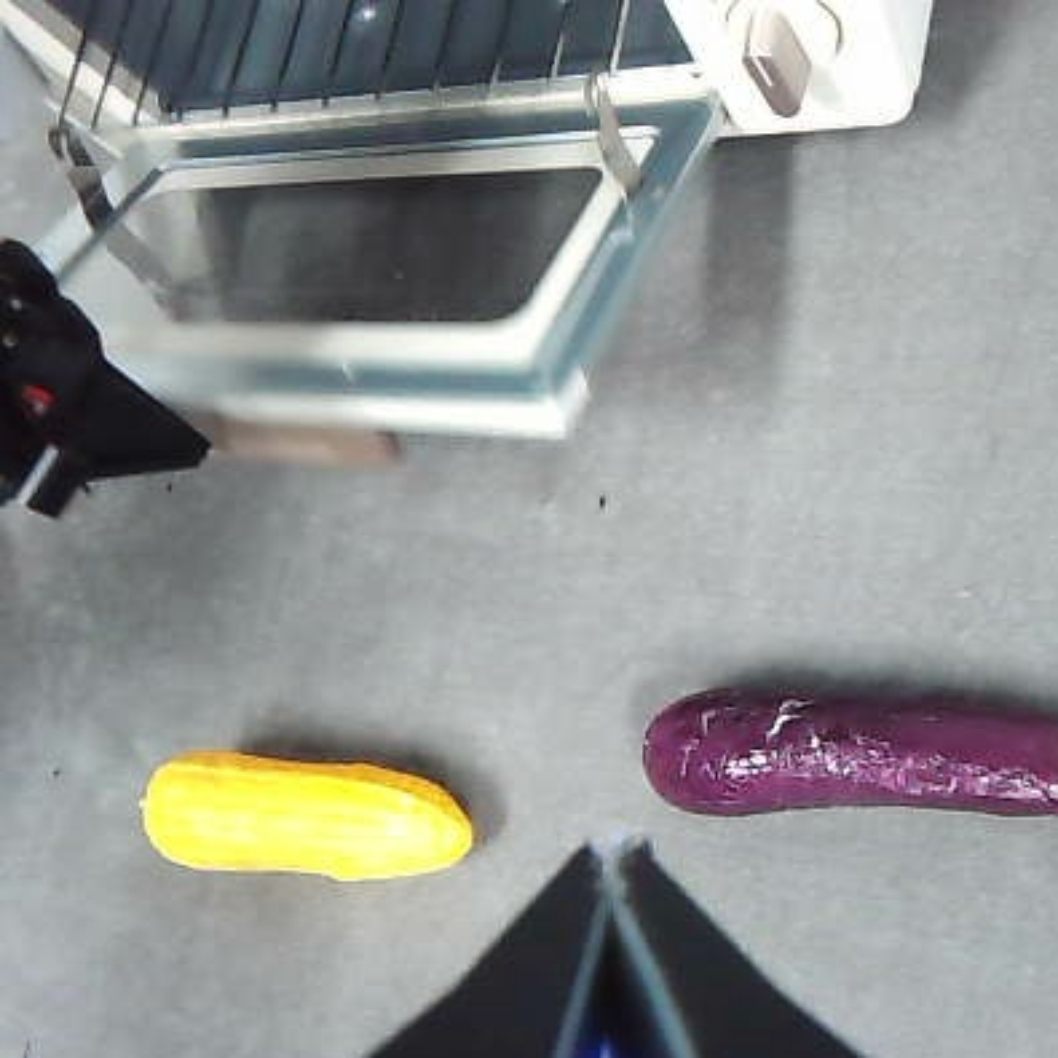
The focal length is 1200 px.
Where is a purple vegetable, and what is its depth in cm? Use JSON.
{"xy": [727, 751], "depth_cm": 37.8}
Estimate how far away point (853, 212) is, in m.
0.45
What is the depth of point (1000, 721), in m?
0.36
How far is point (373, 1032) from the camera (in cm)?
44.7
